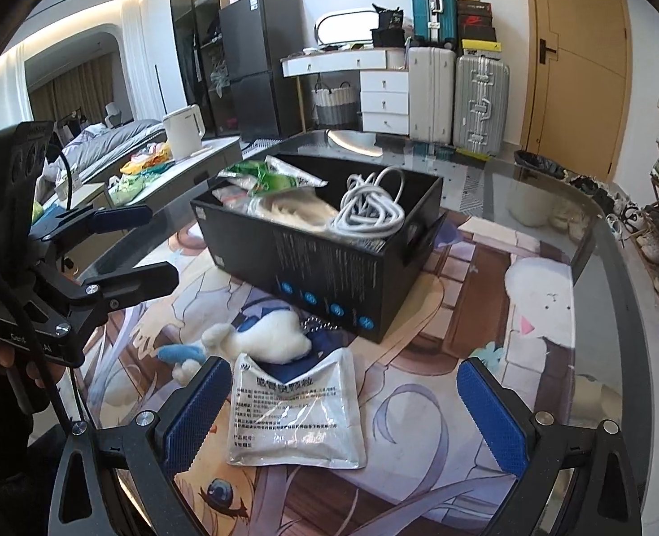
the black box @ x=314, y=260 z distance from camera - 159 millimeters.
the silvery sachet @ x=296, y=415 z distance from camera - 135 millimeters.
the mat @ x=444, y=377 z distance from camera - 153 millimeters.
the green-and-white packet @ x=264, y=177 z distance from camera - 203 millimeters.
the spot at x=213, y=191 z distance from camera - 205 millimeters.
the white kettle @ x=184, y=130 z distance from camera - 937 millimeters.
